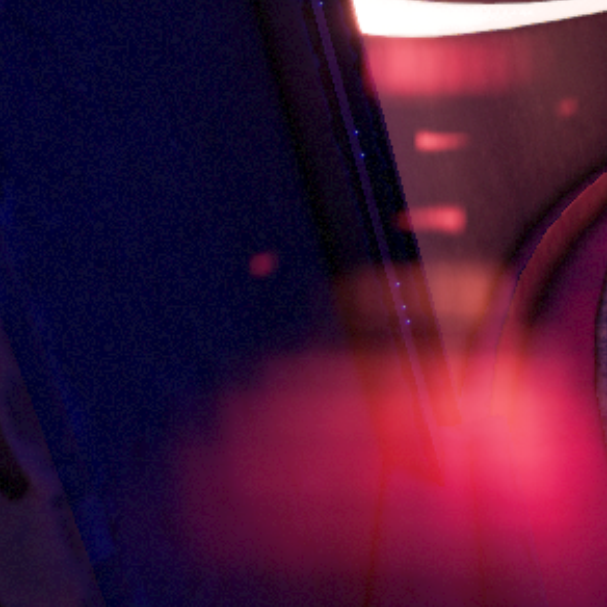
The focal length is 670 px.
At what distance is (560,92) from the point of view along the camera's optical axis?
907 inches

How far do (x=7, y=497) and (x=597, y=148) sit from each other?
27.9 m

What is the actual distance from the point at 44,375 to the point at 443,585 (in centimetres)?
270

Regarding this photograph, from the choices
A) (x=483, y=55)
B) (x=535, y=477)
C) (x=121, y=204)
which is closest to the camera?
(x=121, y=204)

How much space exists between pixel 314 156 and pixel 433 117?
35.1 feet

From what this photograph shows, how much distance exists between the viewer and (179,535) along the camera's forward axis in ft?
5.76

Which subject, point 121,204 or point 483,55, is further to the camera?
point 483,55

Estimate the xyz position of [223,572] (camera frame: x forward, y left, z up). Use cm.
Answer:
(193, 17, -66)

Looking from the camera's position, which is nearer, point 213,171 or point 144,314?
point 144,314

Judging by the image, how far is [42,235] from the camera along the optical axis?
4.75ft

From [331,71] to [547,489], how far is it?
903 cm

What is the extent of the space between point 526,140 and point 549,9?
7314 mm

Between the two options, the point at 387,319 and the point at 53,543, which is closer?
the point at 53,543

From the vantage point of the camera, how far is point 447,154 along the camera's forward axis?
14.1 meters

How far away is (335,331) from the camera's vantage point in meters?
3.61

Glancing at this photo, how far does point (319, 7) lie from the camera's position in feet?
12.0

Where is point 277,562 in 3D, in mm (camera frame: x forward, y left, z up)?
(2279, 46, -759)

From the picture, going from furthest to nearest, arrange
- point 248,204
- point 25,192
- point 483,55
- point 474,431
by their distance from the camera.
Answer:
point 483,55 → point 474,431 → point 248,204 → point 25,192

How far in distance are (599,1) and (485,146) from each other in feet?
50.2

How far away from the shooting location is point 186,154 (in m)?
2.19

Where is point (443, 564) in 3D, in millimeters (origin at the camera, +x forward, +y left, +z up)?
(3634, -753, -1293)

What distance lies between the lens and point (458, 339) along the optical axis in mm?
12385

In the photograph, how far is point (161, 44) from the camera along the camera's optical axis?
2.16m
